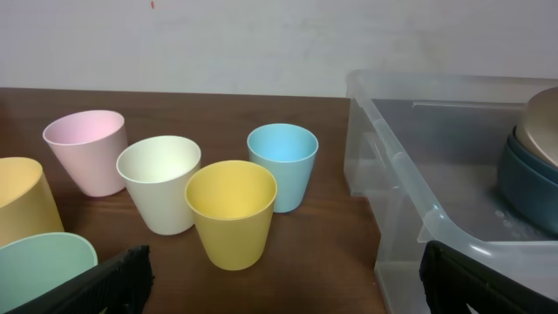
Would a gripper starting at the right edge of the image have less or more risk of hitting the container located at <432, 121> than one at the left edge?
more
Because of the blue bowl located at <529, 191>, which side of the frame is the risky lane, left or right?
right
